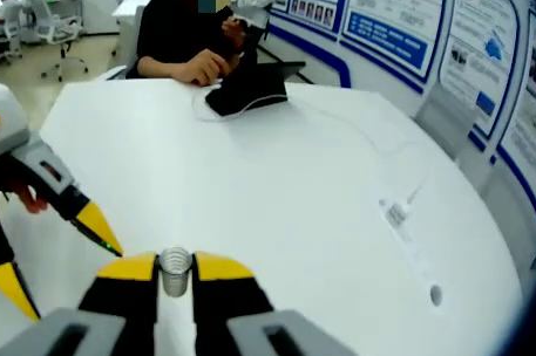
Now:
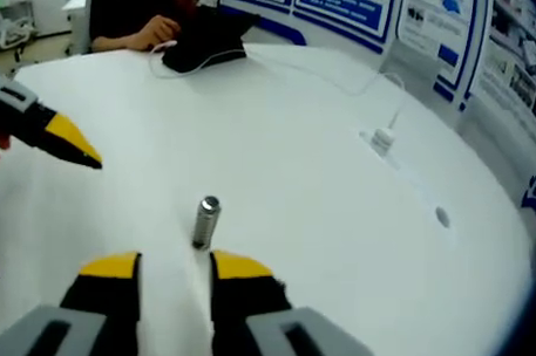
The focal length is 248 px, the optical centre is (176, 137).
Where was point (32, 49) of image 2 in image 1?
[79, 47]
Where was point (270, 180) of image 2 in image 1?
[282, 247]
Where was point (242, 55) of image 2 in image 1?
[283, 100]
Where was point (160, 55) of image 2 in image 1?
[204, 92]
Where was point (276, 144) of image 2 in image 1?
[296, 209]
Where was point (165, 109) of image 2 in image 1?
[201, 158]
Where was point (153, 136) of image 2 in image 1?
[185, 188]
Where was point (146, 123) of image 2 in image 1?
[180, 172]
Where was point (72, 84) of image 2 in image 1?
[115, 115]
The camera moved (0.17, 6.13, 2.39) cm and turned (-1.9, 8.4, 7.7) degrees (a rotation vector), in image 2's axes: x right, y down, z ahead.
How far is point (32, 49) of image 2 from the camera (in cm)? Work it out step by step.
Same point in image 1: (79, 47)
Lens distortion: too large to triangulate
Depth ≈ 342.5 cm
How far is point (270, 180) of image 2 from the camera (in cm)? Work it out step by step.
Same point in image 1: (282, 247)
Lens distortion: too large to triangulate
Depth ≈ 25.7 cm
